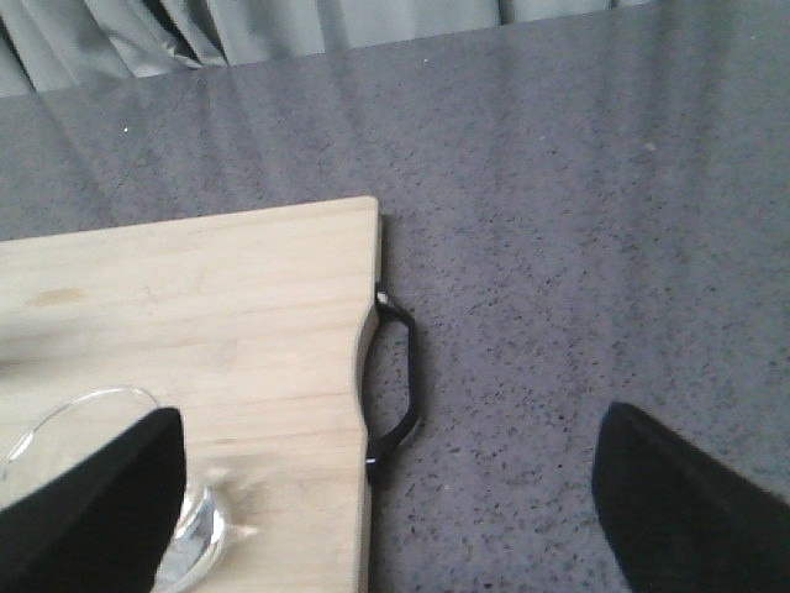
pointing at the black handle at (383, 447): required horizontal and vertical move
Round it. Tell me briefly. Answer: Move 1 cm to the left and 8 cm down.
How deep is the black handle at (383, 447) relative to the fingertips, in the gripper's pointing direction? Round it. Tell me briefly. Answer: It's 11 cm.
